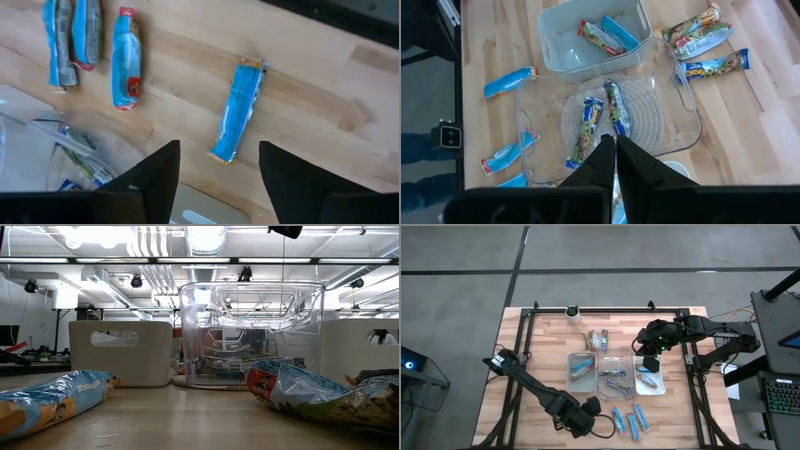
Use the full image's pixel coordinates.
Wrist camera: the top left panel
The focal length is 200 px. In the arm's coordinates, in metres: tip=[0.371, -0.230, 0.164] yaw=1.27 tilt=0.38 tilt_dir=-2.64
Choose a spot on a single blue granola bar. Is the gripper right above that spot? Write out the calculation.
Single blue granola bar: pixel (240, 109)
Where the gripper would land: (241, 120)
Offset right in the image: about -0.001 m
Offset up in the image: about 0.013 m
Image right, in the arm's axes = (cos(yaw), sin(yaw)) = (cos(1.27), sin(1.27)) = (0.296, 0.955)
Image up, in the arm's axes = (-sin(yaw), cos(yaw)) = (-0.955, 0.296)
Move = offset right * image right + offset up * image up = -0.001 * (0.296, 0.955) + 0.013 * (-0.955, 0.296) = (-0.013, 0.003) m
Goal = tip + move = (0.371, -0.230) + (-0.013, 0.003) = (0.358, -0.227) m
Distance to move = sqrt((-0.013)^2 + 0.003^2) = 0.013 m
Lined up (within 0.02 m)? 0.013 < 0.02, so yes
